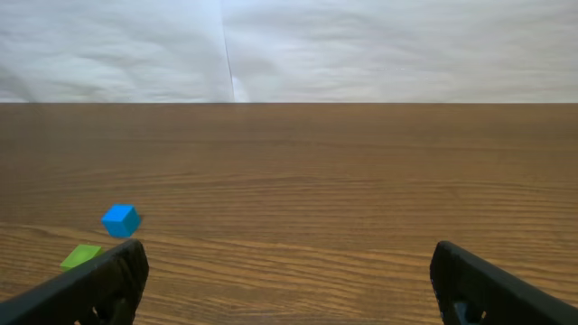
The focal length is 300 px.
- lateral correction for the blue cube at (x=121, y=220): left
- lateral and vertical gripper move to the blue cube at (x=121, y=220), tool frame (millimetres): left: 191 and down: 137
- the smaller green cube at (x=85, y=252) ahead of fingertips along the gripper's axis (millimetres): 137
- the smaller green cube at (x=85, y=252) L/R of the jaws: left
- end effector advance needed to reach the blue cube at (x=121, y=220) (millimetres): 185
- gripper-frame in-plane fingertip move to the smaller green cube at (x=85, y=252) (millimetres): left: 202 and down: 138
